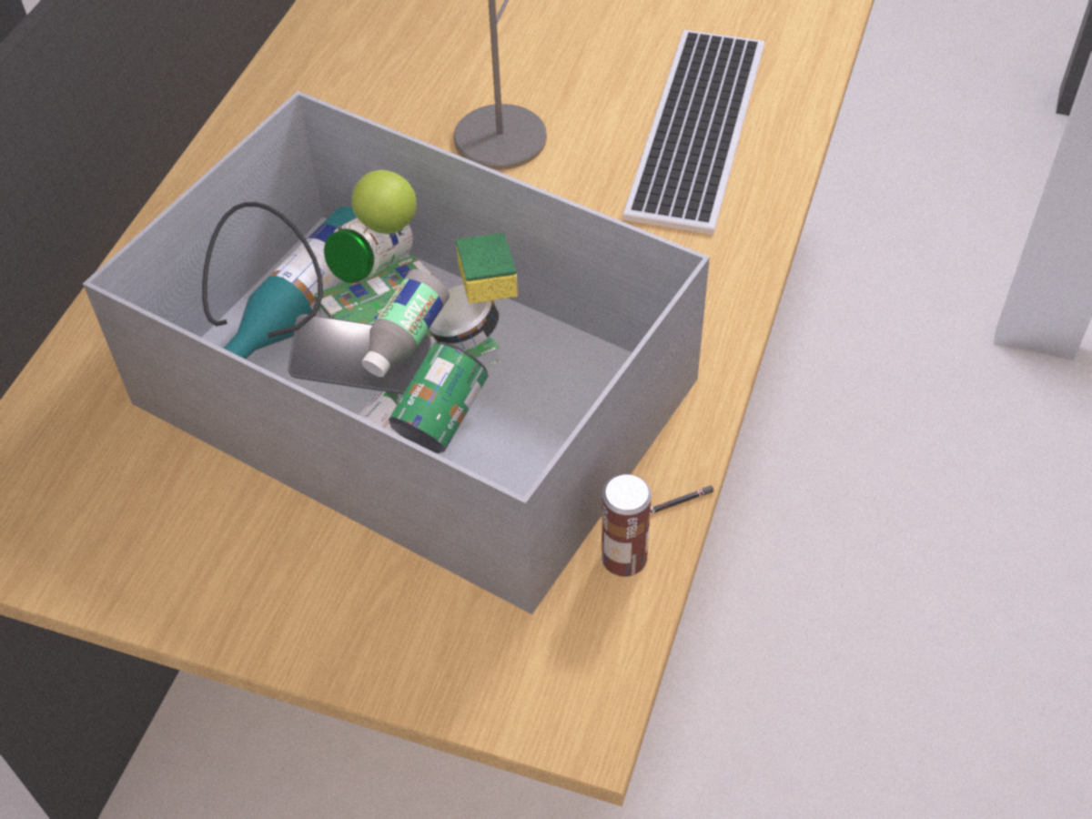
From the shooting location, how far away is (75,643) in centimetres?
210.4

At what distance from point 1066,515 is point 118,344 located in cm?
182.1

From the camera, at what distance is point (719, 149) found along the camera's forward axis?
2.018 metres

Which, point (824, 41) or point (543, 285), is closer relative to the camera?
point (543, 285)

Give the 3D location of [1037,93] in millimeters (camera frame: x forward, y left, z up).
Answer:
(3425, -1215, 781)

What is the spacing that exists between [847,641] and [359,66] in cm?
130.5

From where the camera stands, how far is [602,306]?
5.774 ft

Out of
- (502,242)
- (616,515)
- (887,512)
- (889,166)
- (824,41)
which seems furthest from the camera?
(889,166)

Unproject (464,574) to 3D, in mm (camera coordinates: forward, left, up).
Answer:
(1582, 93, -188)

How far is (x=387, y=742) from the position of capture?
238.7 cm

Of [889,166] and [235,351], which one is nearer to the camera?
[235,351]

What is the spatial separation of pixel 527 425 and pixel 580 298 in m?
0.182

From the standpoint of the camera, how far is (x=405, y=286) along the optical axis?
1607 millimetres

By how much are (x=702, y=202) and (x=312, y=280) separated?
1.835 ft

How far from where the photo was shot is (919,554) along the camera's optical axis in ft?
8.527

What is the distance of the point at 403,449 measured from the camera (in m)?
1.450

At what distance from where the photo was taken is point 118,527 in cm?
164.6
